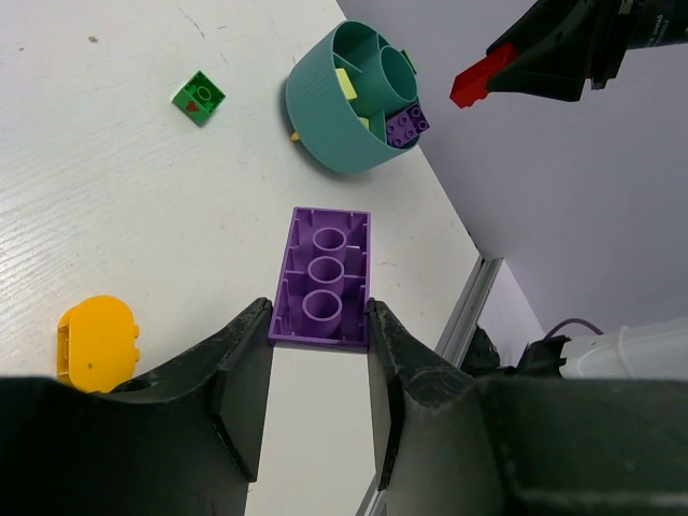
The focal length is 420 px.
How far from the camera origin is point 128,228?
0.325 m

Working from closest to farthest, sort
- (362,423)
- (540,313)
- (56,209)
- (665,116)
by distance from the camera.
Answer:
(56,209)
(362,423)
(665,116)
(540,313)

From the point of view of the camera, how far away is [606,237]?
0.676m

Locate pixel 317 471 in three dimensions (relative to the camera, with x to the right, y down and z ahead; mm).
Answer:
(-17, 196, 393)

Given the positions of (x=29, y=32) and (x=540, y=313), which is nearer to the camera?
(x=29, y=32)

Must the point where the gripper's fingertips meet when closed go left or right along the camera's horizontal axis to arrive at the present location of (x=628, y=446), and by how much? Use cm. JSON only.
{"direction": "right", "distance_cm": 2.7}

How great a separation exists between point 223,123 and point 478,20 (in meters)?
0.413

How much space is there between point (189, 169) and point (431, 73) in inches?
17.79

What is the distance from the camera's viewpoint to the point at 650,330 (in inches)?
17.33

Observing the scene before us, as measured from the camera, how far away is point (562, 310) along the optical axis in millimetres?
794

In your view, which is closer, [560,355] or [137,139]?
[137,139]

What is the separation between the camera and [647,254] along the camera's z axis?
0.659 metres

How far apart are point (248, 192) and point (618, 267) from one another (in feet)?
2.058

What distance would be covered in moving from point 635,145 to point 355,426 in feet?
1.779

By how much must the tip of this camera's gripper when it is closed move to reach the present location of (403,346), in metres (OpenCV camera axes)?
(0.021, 0.003, -0.051)

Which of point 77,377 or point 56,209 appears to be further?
point 56,209

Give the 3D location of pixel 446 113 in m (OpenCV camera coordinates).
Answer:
(0.180, -0.241, 0.683)

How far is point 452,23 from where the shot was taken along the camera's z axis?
0.607 meters

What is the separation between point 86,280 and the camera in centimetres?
29.5

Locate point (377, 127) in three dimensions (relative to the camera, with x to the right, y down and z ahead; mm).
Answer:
(44, -142, 444)

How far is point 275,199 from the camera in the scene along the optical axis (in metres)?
0.437

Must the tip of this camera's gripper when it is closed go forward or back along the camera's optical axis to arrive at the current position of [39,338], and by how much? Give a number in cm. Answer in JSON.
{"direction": "forward", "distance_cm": 11.9}

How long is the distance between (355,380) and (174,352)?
0.667ft

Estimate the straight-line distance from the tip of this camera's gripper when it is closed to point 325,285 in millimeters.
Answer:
9

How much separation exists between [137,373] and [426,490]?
293 mm

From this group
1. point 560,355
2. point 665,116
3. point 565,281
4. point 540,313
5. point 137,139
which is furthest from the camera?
point 540,313

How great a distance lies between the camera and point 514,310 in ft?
2.521
